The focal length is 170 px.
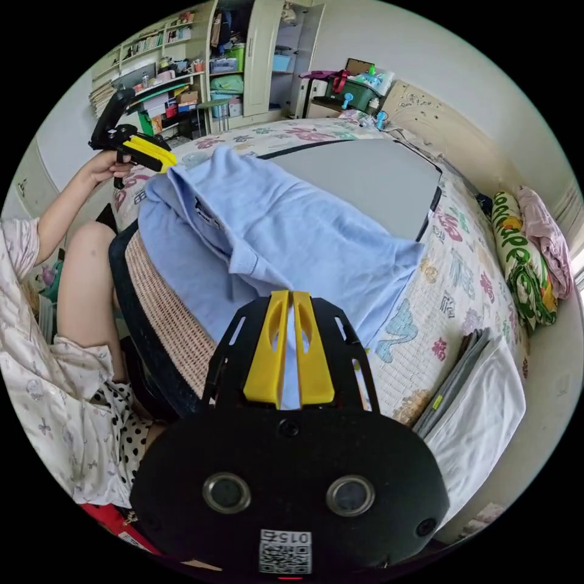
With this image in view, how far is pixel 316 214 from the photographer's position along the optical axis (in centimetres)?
53.7

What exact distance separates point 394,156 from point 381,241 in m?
1.322

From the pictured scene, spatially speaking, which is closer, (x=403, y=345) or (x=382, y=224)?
(x=403, y=345)

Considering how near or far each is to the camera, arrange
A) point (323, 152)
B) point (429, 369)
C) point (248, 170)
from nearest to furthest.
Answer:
point (429, 369), point (248, 170), point (323, 152)

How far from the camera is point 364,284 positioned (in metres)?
0.476

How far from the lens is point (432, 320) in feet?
1.683

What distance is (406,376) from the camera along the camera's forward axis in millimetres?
433

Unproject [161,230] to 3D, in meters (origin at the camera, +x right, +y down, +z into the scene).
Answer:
(-0.462, -0.237, 0.477)

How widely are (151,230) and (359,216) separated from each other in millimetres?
755

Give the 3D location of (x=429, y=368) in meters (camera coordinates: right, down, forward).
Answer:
(0.463, 0.239, 0.445)

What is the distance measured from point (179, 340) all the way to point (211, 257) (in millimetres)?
252

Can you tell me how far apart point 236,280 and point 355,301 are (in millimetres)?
328

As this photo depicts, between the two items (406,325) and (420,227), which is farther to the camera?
(420,227)

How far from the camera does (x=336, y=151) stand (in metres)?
0.840

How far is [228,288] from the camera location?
1.421ft

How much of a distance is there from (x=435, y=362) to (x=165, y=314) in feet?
2.923

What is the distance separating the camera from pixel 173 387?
0.349 metres

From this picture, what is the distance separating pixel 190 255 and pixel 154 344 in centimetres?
28.1

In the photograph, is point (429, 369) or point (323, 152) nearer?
point (429, 369)

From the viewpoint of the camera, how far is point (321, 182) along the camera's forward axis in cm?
66.6

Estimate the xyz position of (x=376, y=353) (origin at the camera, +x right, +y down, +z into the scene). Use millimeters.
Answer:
(245, 161, 452)

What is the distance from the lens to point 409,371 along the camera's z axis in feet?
1.441

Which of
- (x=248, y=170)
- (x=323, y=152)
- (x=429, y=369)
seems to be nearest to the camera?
(x=429, y=369)
